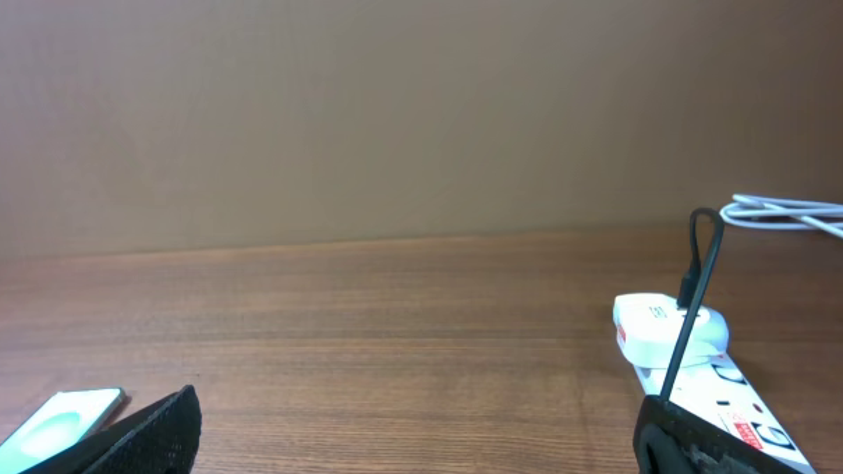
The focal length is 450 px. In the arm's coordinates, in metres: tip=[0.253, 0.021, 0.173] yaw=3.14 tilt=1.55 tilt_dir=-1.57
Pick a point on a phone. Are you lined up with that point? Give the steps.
Phone: at (74, 413)
Going straight down, the gripper lands: below the picture
Gap right in the picture: about -0.305 m
Gap up in the picture: about 0.204 m
Picture right, in the arm's axes = (cos(yaw), sin(yaw)) = (cos(3.14), sin(3.14)) = (-1.000, 0.002)
Picture up, in the arm's axes = (-sin(yaw), cos(yaw)) = (-0.002, -1.000)
Move = gap right * picture right + gap up * picture up = -0.305 * (-1.000, 0.002) + 0.204 * (-0.002, -1.000) = (0.305, -0.205) m
Target = tip + move = (0.253, 0.021) + (0.305, -0.205) = (0.558, -0.184) m
Length of the move = sqrt(0.305^2 + (-0.205)^2) = 0.367 m
Lined up (within 0.02 m)? 0.367 >= 0.02, so no
